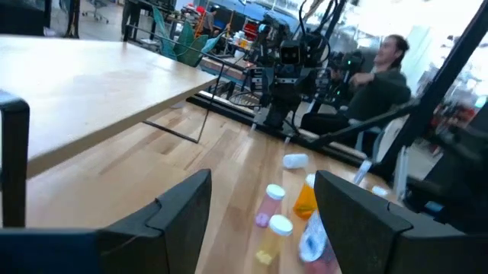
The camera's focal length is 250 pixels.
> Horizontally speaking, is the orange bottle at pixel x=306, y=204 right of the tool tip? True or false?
True
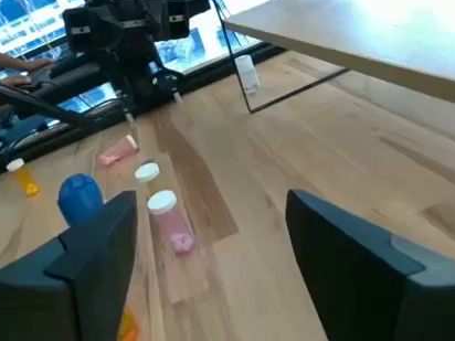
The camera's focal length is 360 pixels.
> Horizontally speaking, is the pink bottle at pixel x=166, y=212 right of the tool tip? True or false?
False
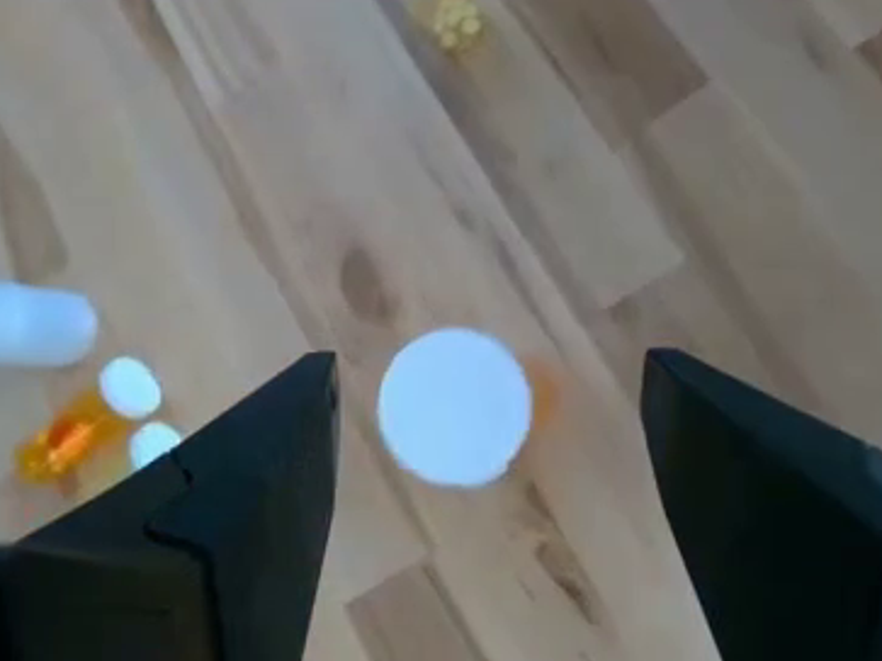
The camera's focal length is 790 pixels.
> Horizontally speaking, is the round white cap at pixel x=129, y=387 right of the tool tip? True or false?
False
